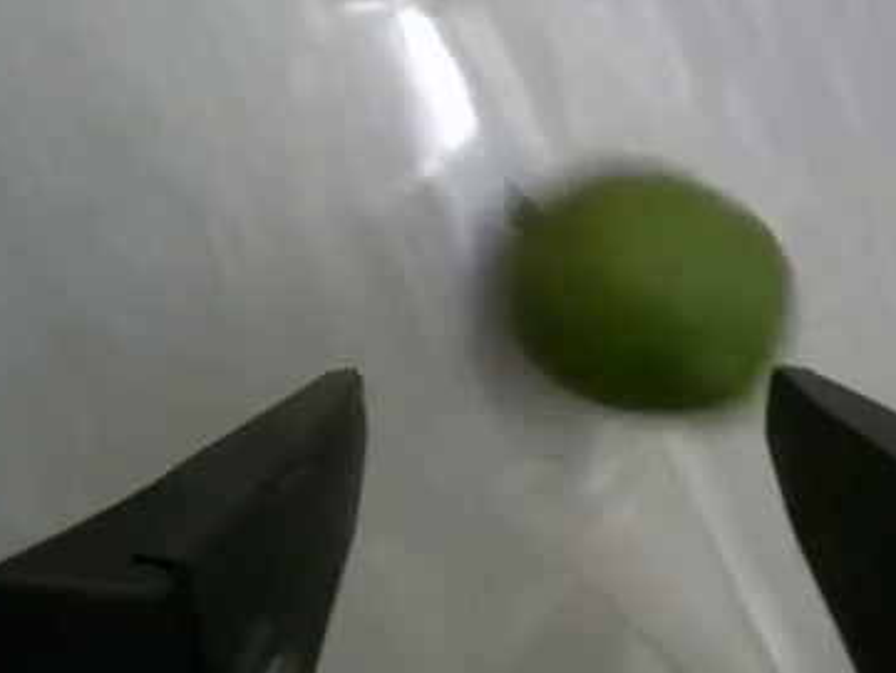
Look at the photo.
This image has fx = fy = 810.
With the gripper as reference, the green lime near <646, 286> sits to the right.
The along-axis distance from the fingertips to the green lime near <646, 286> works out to 5 centimeters.
